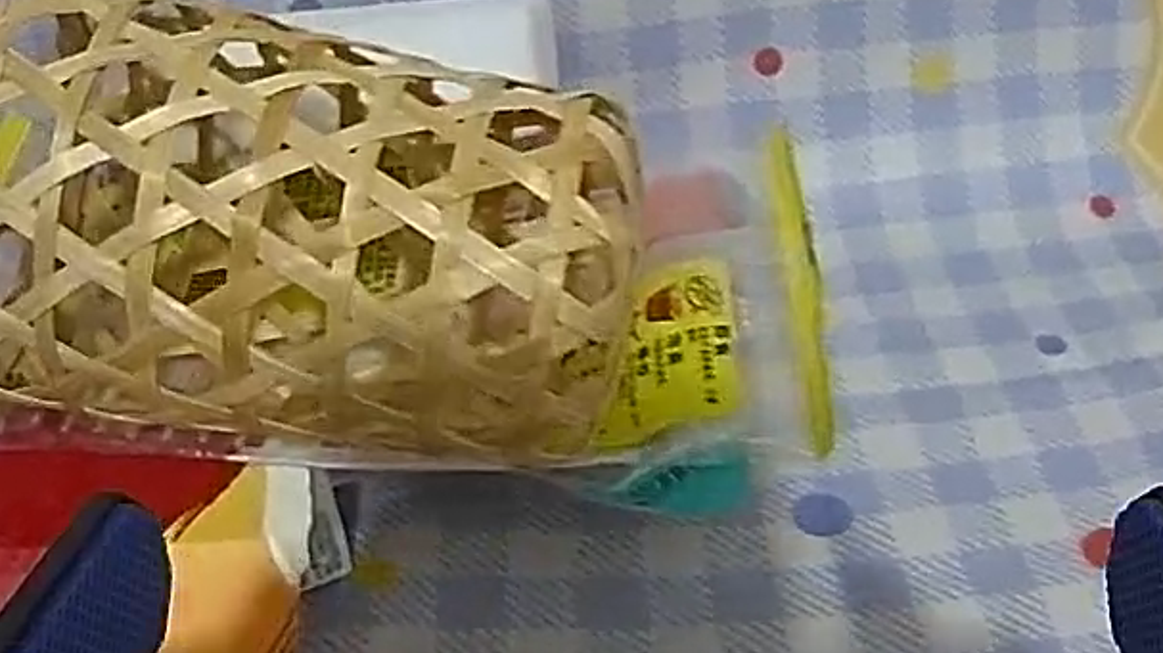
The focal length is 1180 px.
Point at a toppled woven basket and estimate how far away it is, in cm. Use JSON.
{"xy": [236, 232], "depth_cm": 18.1}
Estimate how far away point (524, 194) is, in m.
0.188
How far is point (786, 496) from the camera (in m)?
0.286
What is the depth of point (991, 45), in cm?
38.6
